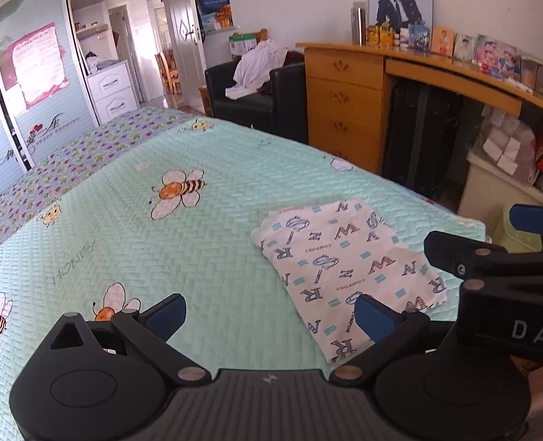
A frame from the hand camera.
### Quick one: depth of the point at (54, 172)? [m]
approximately 0.859 m

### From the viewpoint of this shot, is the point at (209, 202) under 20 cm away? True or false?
false

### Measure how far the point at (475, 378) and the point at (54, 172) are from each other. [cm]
approximately 131.1 cm

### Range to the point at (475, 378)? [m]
approximately 0.043 m

